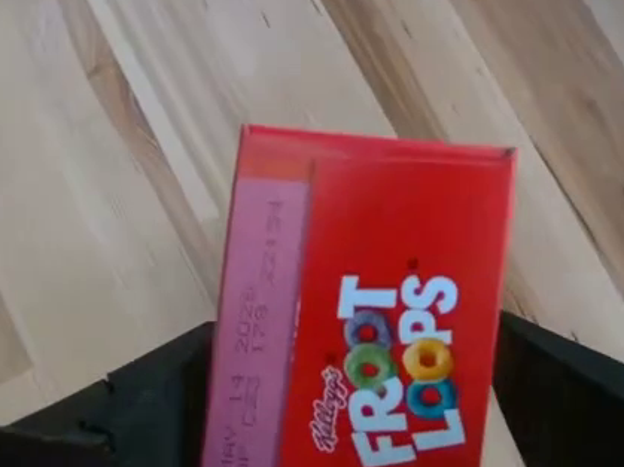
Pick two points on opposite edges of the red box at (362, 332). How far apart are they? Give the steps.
Physical span ≈ 4.2 cm
Endpoints: (218, 317), (494, 347)
Apparent span = sqrt((494 - 218)^2 + (347 - 317)^2) = 278 px
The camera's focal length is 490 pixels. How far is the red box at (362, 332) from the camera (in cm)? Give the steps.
Depth = focal length * physical span / apparent span = 490 * 4.2 / 278 = 7.4 cm
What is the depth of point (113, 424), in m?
0.060
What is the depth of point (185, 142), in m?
0.204
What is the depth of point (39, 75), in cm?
21.4
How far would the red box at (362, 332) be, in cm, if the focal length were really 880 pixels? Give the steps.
Depth = focal length * physical span / apparent span = 880 * 4.2 / 278 = 13.3 cm
